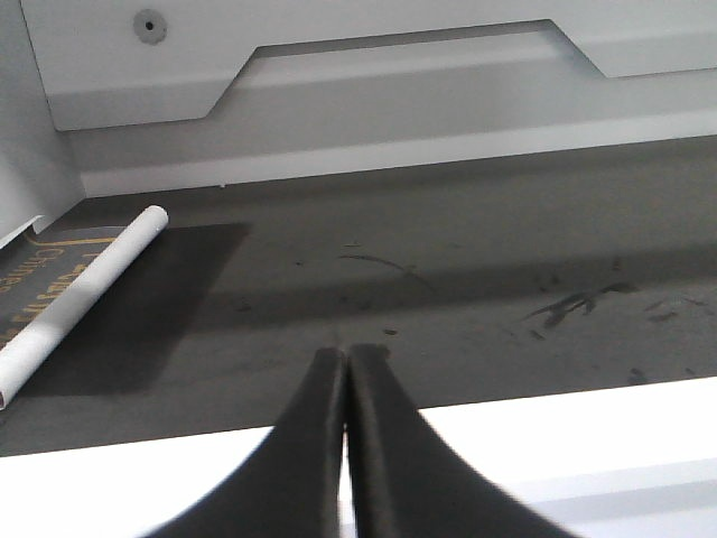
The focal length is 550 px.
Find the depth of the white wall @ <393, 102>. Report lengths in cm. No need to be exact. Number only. 100
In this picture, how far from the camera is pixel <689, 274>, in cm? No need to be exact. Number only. 55
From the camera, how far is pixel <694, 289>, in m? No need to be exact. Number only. 0.52
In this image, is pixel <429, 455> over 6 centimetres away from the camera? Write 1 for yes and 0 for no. 1
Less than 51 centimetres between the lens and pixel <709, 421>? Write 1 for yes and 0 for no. 1
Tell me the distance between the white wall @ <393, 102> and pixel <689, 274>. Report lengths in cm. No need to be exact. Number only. 59
